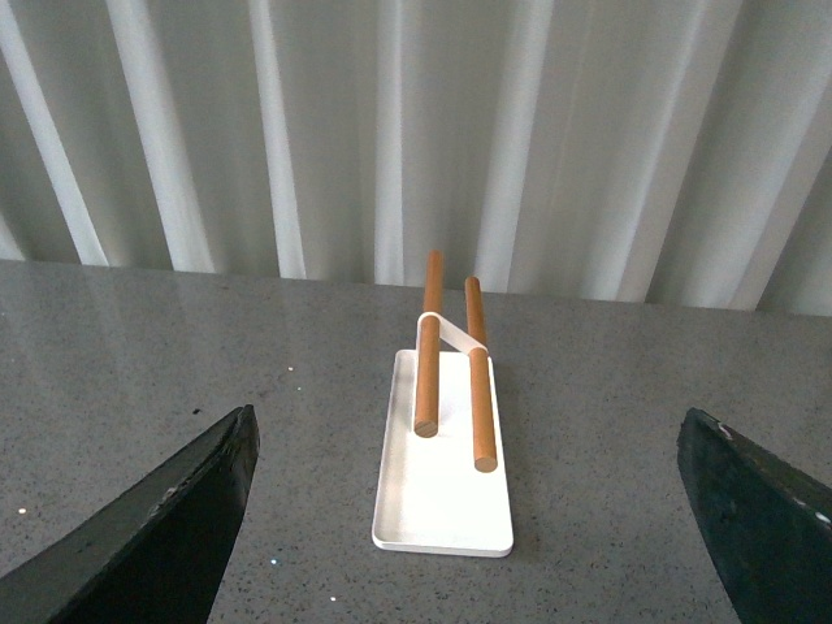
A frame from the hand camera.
The gripper's remaining advance to be level with the white tray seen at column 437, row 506 is 0.211 meters.
From the wrist cam's viewpoint, getting the tool on the white tray means going down.
